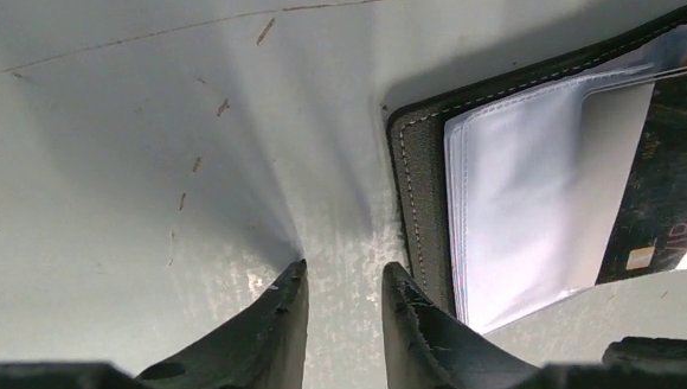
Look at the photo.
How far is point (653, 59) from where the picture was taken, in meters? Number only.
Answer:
0.13
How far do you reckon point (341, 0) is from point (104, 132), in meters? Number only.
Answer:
0.06
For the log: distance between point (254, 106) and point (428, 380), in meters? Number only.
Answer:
0.07
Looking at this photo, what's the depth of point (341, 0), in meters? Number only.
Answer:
0.11
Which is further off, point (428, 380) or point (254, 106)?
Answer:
point (254, 106)
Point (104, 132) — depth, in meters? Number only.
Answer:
0.11
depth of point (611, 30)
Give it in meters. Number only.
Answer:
0.13
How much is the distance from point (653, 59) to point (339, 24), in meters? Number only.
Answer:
0.09
